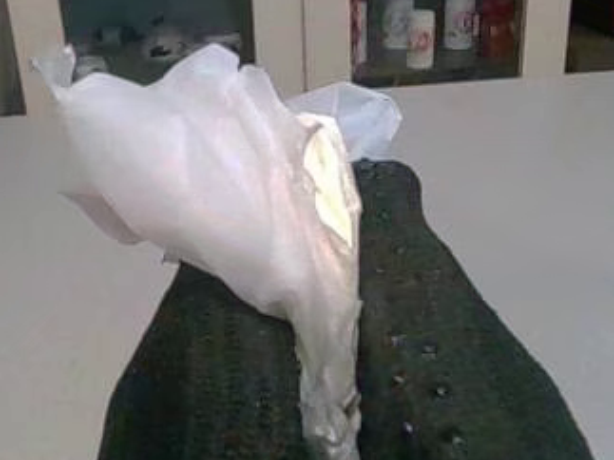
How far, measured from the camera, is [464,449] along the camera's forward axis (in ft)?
0.198

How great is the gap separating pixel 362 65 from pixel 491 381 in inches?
38.20

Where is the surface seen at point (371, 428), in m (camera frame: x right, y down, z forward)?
(0.005, 0.016, 0.067)

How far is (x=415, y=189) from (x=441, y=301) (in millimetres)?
19

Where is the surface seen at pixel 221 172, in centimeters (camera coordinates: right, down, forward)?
(-0.8, -0.5, 6.9)

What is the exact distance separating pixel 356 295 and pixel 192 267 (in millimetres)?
17

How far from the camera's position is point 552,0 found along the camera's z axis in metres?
0.974

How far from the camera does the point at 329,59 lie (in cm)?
95.6

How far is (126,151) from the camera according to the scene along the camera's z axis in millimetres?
69

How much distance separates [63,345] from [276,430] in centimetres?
28.5

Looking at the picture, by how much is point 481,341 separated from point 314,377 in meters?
0.015

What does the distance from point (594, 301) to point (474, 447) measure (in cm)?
30.9

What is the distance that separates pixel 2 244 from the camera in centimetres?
40.7

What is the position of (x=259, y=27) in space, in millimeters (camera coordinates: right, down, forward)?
(-58, -248, 925)

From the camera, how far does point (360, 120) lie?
92 millimetres

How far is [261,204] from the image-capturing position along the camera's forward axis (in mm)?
69

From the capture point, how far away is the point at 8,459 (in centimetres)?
26.8

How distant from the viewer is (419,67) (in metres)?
1.023
